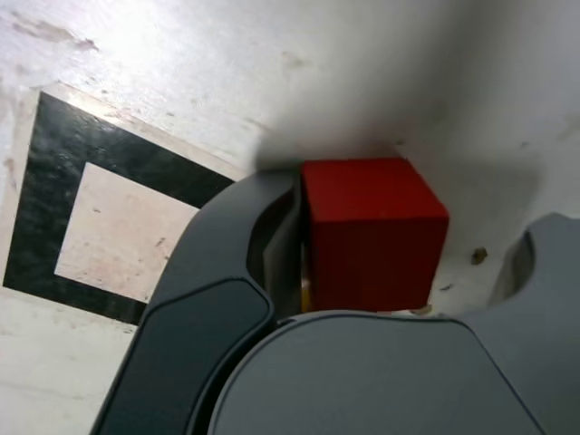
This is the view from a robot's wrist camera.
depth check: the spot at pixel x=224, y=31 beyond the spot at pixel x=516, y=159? No
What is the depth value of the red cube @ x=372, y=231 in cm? 10.2
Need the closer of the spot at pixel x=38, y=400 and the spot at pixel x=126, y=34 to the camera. spot at pixel x=126, y=34
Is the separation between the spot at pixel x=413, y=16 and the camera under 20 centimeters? Yes
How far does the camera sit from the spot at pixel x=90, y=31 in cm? 10.6
